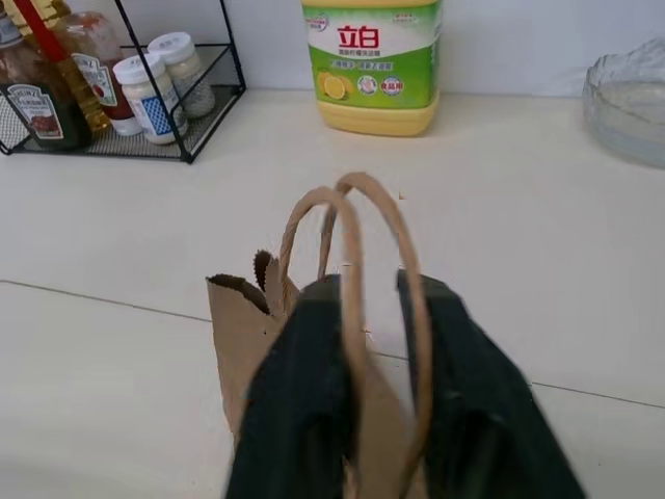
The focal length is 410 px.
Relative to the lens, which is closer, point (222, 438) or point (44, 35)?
point (222, 438)

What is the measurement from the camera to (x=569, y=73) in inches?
19.04

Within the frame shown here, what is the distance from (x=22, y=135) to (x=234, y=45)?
1.088 feet

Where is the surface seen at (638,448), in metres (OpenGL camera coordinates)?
(0.182, -0.115, -0.239)

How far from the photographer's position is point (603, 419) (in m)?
0.252

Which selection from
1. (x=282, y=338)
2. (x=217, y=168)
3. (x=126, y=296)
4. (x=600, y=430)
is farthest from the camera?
(x=217, y=168)

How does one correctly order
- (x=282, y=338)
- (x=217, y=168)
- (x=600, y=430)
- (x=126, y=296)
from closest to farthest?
(x=282, y=338) → (x=600, y=430) → (x=126, y=296) → (x=217, y=168)

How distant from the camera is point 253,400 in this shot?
6.1 cm

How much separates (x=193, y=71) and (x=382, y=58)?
253 mm

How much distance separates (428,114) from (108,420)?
0.423m

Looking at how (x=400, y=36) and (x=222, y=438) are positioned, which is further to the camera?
(x=400, y=36)

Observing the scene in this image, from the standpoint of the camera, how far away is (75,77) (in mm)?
525

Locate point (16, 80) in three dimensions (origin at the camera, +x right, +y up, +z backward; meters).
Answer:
(-0.367, 0.202, -0.477)

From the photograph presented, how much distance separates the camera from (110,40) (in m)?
0.482

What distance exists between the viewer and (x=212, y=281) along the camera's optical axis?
0.624ft

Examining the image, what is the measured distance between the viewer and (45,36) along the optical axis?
0.479 m

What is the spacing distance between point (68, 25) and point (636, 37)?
25.16 inches

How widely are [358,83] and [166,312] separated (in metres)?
0.308

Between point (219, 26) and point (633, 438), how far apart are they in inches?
24.41

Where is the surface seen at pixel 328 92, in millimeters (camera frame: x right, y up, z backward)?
(2, 185, -472)

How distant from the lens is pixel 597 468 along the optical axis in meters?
0.235

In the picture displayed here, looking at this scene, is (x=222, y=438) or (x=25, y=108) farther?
(x=25, y=108)

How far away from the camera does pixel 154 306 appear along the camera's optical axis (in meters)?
0.356
